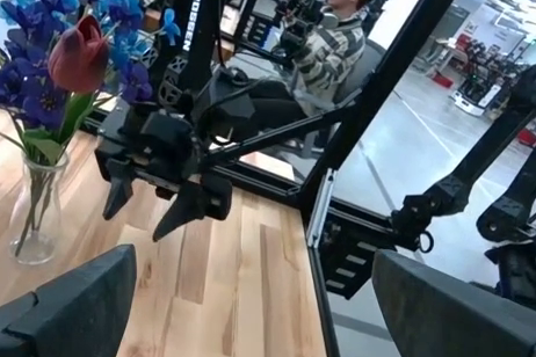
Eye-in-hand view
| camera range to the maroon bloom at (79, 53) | 27 centimeters |
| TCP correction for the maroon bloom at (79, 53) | left: 12 centimeters and up: 6 centimeters |
